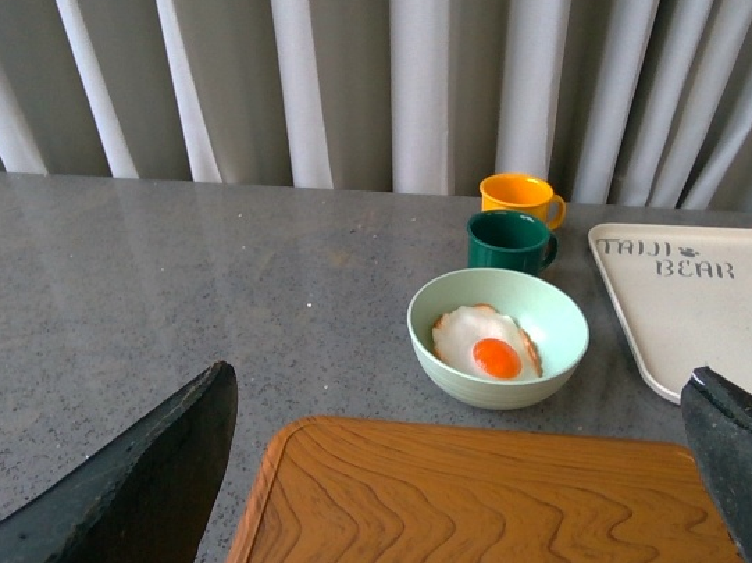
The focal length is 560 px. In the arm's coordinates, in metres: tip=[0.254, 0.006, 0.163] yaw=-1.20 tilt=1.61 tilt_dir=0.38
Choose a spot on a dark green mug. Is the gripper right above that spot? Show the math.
Dark green mug: at (496, 249)
Going straight down, the gripper lands: below the picture
Error right in the picture: about 0.072 m
Error up in the picture: about 0.342 m
Picture right, in the arm's axes = (cos(yaw), sin(yaw)) = (cos(-1.20), sin(-1.20)) = (0.362, -0.932)
Picture up, in the arm's axes = (-sin(yaw), cos(yaw)) = (0.932, 0.362)
Move = error right * picture right + error up * picture up = 0.072 * (0.362, -0.932) + 0.342 * (0.932, 0.362) = (0.345, 0.057) m
Target = tip + move = (0.254, 0.006) + (0.345, 0.057) = (0.599, 0.063) m
Distance to move = sqrt(0.345^2 + 0.057^2) = 0.350 m
Lined up (within 0.02 m)? 0.350 >= 0.02, so no
